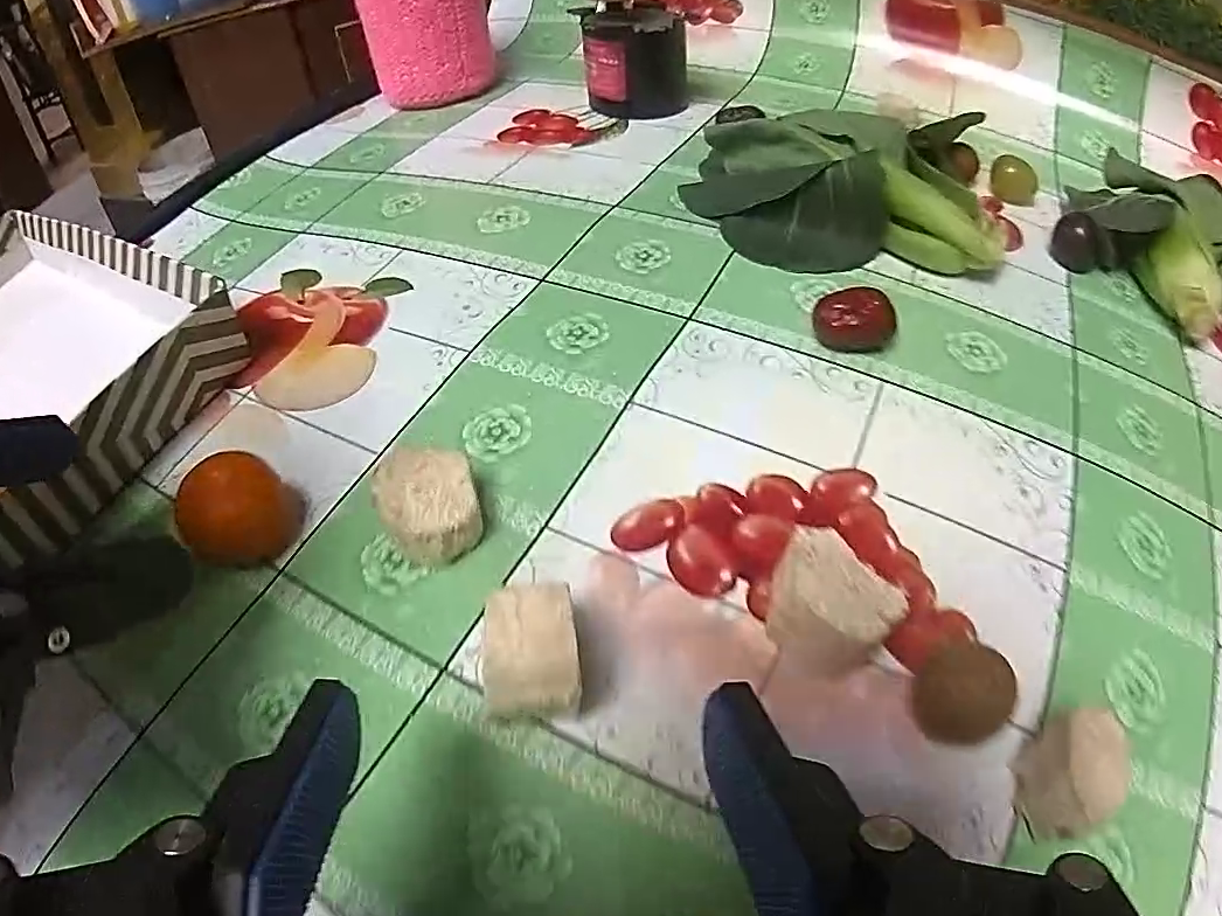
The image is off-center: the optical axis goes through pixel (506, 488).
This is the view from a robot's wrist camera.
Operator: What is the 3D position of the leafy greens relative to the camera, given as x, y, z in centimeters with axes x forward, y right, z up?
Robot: (24.0, 10.4, 11.8)
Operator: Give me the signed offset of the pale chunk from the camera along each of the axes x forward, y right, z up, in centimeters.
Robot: (13.7, 0.1, -2.8)
